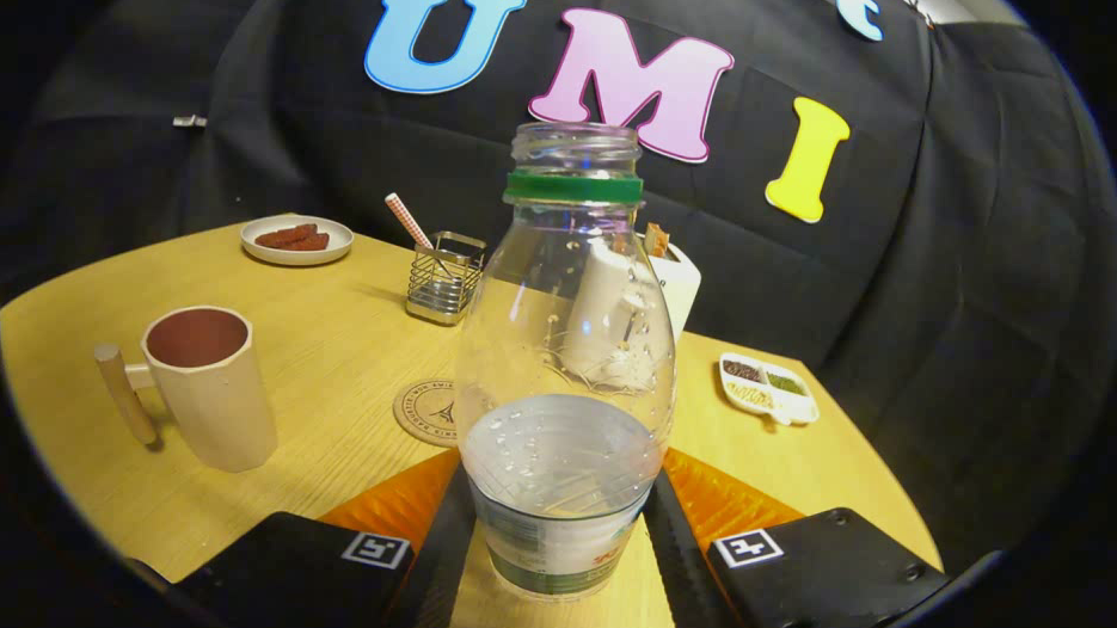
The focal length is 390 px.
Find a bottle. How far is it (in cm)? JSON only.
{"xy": [566, 346], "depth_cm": 8.9}
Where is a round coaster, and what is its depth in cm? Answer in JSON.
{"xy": [423, 406], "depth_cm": 26.6}
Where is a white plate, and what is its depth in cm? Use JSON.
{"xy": [284, 257], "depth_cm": 49.4}
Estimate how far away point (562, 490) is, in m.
0.092
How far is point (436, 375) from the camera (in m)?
0.311
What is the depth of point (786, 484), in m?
0.296
